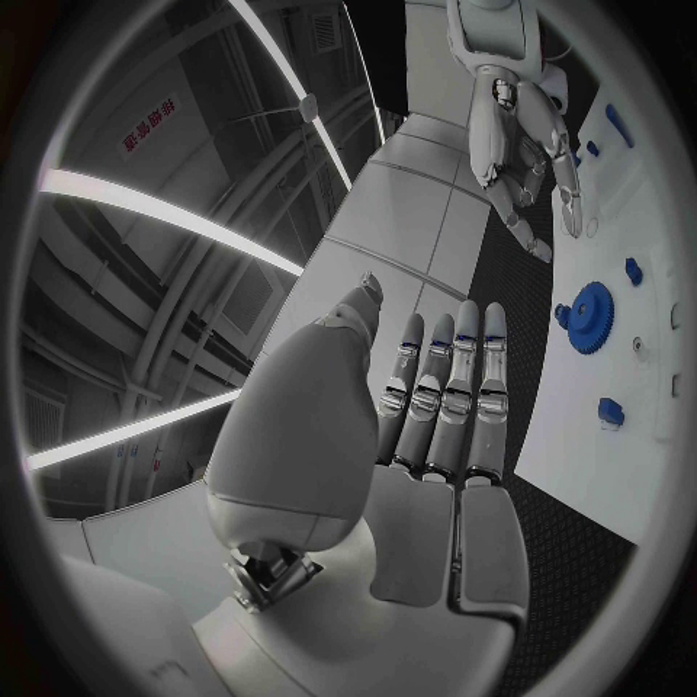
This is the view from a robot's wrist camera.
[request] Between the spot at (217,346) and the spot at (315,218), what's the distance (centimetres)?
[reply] Roughly 253.1 cm
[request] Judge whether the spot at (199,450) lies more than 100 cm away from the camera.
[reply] Yes
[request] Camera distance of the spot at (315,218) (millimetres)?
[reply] Roughly 3433 mm
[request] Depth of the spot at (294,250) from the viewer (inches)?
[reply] Roughly 130.9 in
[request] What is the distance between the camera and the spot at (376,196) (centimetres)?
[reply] Roughly 153.1 cm
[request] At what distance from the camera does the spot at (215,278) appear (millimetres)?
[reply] Roughly 2106 mm
